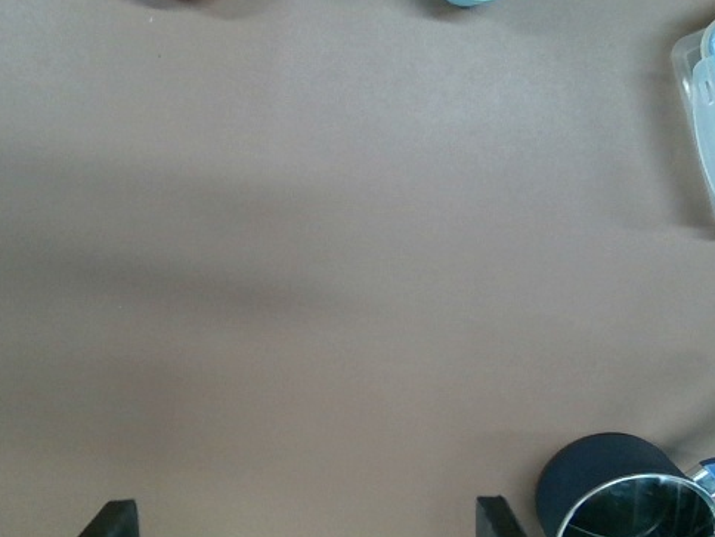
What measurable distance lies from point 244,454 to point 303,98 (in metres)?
0.380

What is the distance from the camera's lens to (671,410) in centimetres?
60.7

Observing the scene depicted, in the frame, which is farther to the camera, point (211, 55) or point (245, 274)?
point (245, 274)

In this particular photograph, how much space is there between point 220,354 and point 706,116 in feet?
1.641

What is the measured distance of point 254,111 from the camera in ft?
1.764

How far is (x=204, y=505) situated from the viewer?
63.6 cm

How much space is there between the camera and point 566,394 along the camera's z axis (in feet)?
1.978

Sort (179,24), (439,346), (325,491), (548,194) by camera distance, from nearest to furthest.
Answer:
(179,24) < (548,194) < (439,346) < (325,491)

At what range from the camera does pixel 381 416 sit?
0.610 metres

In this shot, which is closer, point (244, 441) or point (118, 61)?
point (118, 61)

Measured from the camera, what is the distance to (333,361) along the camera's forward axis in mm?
595

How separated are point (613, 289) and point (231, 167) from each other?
397 mm

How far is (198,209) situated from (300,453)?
0.932 feet

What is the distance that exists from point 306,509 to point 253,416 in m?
0.130

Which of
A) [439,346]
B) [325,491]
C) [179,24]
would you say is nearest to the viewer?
[179,24]

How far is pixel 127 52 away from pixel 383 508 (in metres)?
0.538

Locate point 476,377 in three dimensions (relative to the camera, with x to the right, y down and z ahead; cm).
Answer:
(12.5, 11.5, 59.9)

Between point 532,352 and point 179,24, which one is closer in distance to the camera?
point 179,24

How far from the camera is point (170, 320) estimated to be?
1.918ft

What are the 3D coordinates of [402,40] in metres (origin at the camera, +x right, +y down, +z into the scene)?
(0.040, -0.204, 0.524)

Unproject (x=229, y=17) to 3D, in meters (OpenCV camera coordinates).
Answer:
(-0.115, -0.225, 0.519)

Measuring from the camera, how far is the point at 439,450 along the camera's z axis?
0.619 m

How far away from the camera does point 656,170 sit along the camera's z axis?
0.550m
